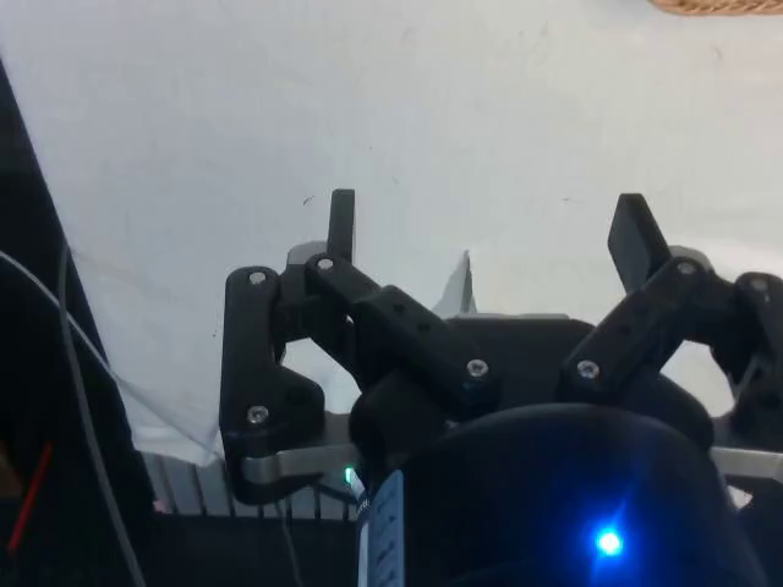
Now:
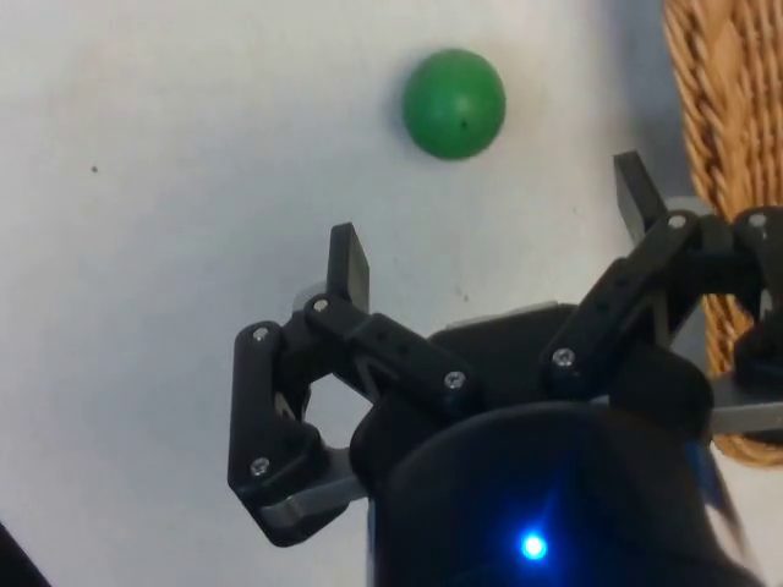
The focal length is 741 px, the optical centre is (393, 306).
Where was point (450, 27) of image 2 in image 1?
out of view
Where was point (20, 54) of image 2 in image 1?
out of view
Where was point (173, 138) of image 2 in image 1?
out of view
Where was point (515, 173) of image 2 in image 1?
out of view
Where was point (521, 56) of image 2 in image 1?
out of view
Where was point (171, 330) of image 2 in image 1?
out of view
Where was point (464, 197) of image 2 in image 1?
out of view
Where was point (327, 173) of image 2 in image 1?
out of view
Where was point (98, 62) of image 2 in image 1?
out of view
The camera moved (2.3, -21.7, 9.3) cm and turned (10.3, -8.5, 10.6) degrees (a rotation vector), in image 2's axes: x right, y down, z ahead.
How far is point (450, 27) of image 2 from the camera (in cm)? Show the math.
In image 1: out of view, so can't triangulate
Depth ≈ 31.1 cm
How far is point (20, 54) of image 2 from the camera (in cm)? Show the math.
In image 1: out of view, so can't triangulate
Depth ≈ 32.1 cm
